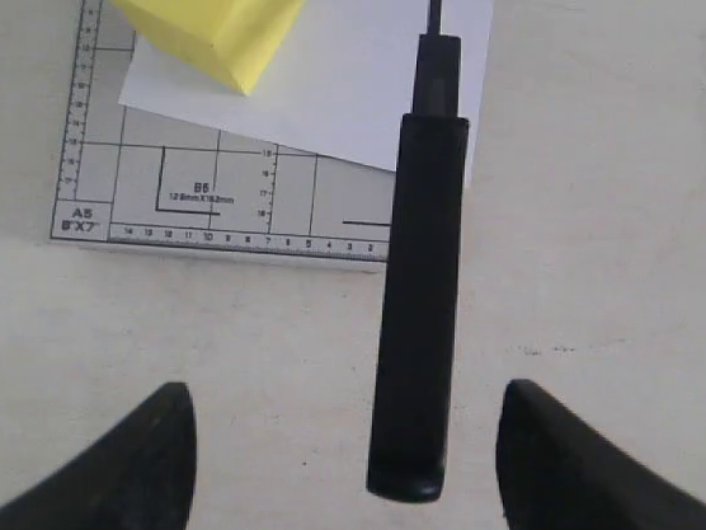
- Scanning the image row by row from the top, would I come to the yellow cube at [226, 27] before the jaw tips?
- Yes.
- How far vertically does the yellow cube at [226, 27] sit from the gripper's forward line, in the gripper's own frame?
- In the wrist camera image, the vertical offset of the yellow cube at [226, 27] from the gripper's pointing line is 7.0 cm up.
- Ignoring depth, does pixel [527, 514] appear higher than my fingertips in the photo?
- No.
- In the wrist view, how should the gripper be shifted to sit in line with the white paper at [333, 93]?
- To point right at the white paper at [333, 93], I need to shift 0.5 cm to the left and 3.9 cm up.
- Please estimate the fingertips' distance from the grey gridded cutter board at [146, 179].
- The straight-line distance between the gripper tips and the grey gridded cutter board at [146, 179] is 23.4 cm.
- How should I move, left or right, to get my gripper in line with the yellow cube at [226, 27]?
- For alignment with the yellow cube at [226, 27], the direction of travel is left.
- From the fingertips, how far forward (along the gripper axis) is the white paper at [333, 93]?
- Looking down the gripper's axis, the fingertips are behind the white paper at [333, 93] by 22.0 cm.
